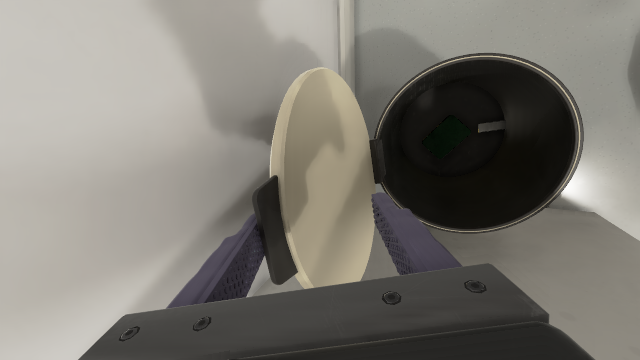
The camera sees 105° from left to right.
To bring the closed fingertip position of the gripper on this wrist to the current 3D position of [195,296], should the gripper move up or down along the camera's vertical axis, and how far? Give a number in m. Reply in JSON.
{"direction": "down", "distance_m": 0.017}

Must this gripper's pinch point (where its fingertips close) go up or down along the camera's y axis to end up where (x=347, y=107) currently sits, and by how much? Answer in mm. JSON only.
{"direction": "up", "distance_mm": 116}

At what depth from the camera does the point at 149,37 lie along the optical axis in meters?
0.207

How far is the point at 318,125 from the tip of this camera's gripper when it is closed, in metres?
0.089

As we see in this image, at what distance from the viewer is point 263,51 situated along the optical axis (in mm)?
345

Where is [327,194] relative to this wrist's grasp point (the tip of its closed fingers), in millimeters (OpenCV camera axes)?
(7, -14, 51)

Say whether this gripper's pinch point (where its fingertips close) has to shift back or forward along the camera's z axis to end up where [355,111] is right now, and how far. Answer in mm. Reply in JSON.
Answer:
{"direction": "forward", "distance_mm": 142}

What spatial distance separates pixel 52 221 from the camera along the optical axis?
0.526ft

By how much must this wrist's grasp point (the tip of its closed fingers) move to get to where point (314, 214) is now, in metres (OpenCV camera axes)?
(-0.005, 0.001, 0.026)

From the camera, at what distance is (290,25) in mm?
405

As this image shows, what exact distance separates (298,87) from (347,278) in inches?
7.81

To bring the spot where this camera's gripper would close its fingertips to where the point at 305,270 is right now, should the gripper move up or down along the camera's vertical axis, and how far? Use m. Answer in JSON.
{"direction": "down", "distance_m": 0.042}

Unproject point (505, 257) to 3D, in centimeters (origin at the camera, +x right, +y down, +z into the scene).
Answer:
(31.2, 13.1, 41.5)

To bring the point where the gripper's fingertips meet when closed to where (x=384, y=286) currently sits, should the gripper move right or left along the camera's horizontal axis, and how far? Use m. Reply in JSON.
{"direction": "right", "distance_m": 0.018}

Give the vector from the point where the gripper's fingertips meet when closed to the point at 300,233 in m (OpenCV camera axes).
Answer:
(-0.015, 0.013, 0.005)

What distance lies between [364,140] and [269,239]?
23.6 cm

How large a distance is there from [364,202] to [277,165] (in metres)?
0.189

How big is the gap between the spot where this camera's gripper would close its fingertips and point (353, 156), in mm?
143

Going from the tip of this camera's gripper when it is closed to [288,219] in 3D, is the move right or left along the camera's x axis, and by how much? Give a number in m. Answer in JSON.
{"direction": "left", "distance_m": 0.022}

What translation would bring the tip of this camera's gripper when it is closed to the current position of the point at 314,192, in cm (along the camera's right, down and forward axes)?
(-0.5, -1.7, 2.9)
